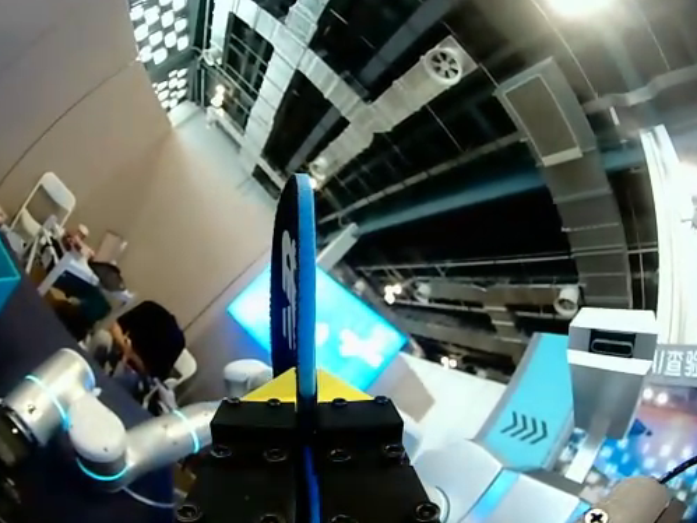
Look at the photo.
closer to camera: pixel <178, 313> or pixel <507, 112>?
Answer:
Pixel <178, 313>.
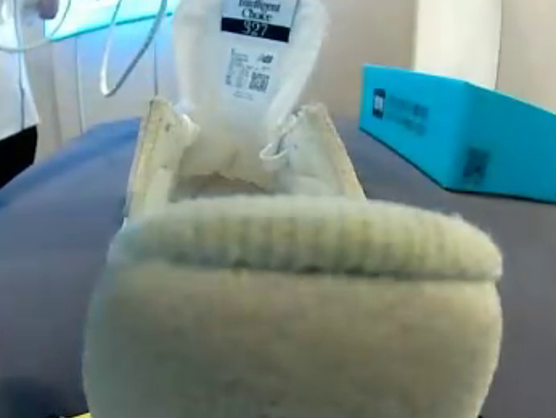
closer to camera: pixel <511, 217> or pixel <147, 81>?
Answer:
Pixel <511, 217>.
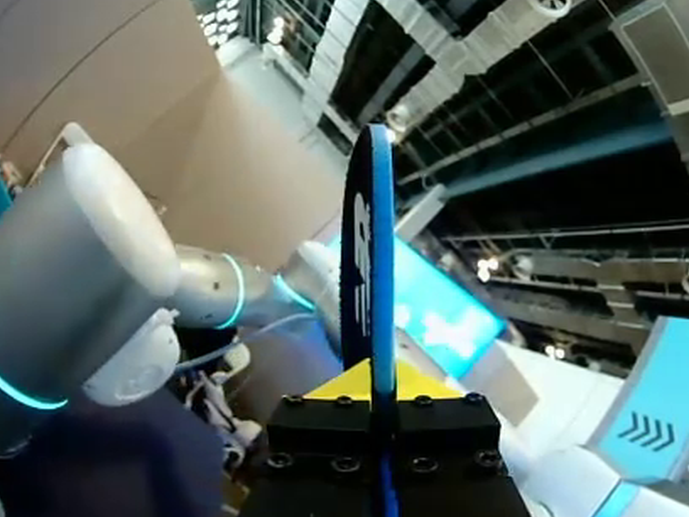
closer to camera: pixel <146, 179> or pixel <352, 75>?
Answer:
Pixel <146, 179>.
